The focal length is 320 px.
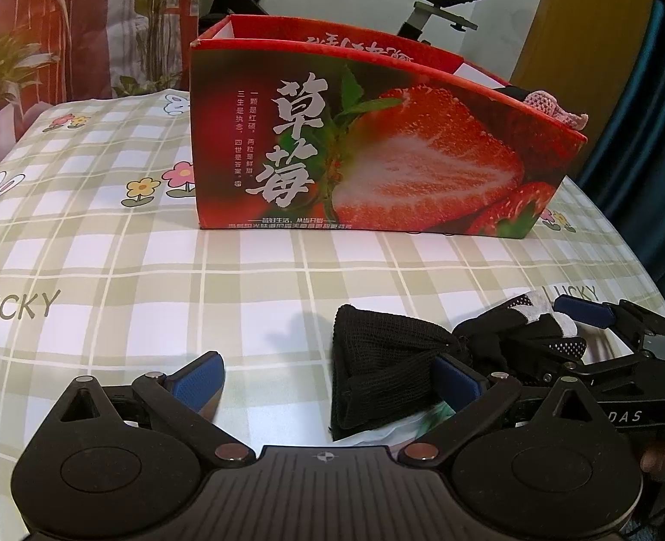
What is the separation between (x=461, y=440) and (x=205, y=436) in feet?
0.195

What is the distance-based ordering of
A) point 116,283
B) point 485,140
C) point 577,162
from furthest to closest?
point 577,162, point 485,140, point 116,283

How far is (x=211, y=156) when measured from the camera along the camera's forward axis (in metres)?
0.170

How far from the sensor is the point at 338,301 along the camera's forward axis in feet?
0.642

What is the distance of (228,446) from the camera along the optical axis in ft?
0.198

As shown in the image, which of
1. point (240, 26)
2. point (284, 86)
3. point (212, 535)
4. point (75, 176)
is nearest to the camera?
point (212, 535)

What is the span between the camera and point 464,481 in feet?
0.156

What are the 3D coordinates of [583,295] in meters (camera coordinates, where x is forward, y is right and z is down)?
(0.252, 0.254, 0.023)

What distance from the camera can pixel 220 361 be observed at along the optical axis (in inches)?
5.22

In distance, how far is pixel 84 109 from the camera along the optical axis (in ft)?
1.086

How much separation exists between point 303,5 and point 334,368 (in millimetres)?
1306

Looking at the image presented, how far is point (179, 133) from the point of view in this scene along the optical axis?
0.299 meters

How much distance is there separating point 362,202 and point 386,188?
0.020 m

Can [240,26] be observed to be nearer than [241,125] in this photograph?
No

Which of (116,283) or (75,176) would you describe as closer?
(116,283)

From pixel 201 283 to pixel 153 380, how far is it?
0.102m

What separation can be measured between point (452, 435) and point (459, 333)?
112 mm

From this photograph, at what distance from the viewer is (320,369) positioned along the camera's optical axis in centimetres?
16.4

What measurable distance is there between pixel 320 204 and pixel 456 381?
0.146m

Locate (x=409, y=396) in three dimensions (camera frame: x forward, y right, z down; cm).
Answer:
(13.9, 3.6, 5.8)

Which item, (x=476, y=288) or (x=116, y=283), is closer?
(x=116, y=283)

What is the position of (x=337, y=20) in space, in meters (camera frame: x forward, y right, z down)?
(0.955, 0.025, -0.957)

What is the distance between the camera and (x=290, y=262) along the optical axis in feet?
0.686
